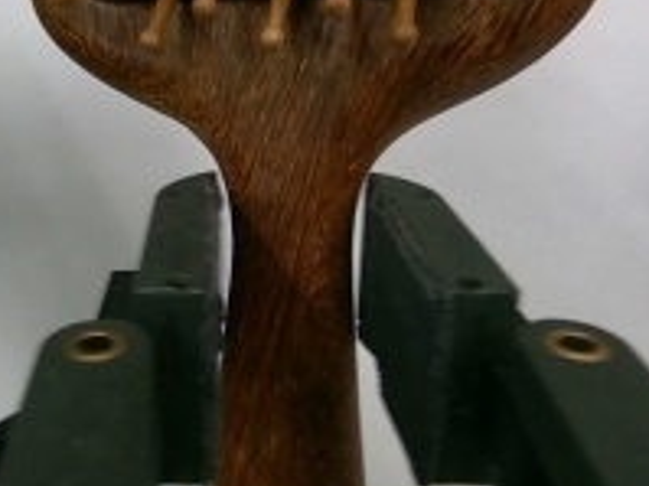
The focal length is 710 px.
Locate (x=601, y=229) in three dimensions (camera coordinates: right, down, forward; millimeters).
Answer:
(83, -5, 229)

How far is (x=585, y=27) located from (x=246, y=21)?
0.805 feet

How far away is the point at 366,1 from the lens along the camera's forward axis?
8.8cm

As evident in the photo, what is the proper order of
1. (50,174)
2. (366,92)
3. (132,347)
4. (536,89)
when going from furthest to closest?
1. (536,89)
2. (50,174)
3. (366,92)
4. (132,347)

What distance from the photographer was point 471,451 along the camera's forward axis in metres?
0.078

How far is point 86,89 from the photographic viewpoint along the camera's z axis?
25.0 cm

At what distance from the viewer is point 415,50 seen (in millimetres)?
88

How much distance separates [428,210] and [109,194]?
152 mm

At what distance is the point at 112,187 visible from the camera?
0.727ft

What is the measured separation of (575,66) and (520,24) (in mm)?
208

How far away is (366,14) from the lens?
8.8cm

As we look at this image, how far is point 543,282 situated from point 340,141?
14.0 cm

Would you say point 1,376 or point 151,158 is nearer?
point 1,376

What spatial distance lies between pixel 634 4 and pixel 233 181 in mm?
277

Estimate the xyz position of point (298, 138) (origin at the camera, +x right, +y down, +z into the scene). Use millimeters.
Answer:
(-4, -13, 90)

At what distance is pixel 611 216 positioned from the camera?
0.233m

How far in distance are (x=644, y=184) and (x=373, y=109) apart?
180 millimetres

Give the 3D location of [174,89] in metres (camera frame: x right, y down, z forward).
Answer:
(-0.020, -0.020, 0.090)

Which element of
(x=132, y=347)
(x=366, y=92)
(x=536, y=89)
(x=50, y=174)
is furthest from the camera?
(x=536, y=89)

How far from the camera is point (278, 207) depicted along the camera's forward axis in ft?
0.297

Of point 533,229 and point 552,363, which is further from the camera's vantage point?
point 533,229

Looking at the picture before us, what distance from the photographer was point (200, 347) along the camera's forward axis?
7.4cm

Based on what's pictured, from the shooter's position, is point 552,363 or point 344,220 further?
point 344,220
